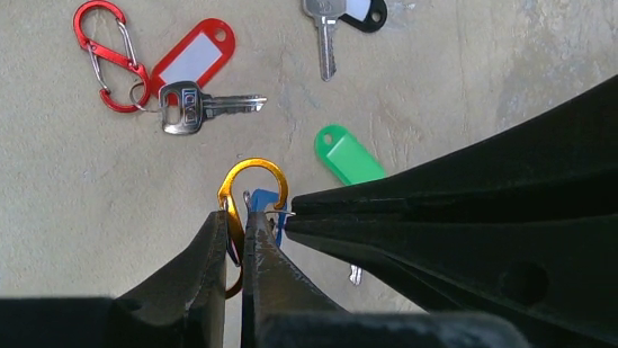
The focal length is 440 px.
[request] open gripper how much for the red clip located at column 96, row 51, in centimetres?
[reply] 1.9 cm
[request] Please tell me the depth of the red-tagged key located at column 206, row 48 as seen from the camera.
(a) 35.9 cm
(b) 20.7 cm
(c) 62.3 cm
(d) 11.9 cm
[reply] b
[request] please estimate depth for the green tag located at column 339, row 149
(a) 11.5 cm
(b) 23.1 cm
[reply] b
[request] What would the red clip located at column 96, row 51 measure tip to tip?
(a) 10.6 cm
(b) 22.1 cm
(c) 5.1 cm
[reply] c
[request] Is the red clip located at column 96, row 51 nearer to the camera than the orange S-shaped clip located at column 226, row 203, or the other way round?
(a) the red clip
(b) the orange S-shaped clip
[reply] b
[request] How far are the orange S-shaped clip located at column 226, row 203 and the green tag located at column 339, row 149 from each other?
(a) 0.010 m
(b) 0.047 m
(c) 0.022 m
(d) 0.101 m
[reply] d
